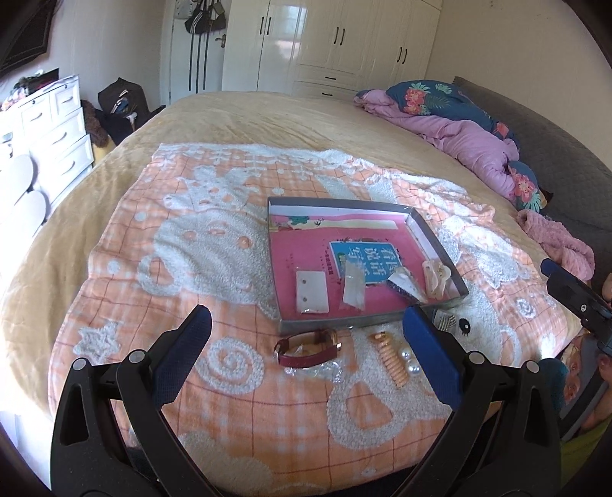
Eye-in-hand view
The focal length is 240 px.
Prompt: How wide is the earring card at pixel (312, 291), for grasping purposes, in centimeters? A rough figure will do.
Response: 4 centimeters

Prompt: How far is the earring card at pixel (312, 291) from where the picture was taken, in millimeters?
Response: 300 millimeters

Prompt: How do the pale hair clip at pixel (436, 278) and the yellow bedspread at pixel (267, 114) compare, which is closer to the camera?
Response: the pale hair clip

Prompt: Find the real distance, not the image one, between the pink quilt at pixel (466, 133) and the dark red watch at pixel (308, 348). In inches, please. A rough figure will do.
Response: 52 inches

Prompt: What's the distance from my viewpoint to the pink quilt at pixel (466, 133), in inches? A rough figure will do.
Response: 37 inches

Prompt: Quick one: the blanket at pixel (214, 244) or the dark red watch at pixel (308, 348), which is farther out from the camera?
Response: the blanket

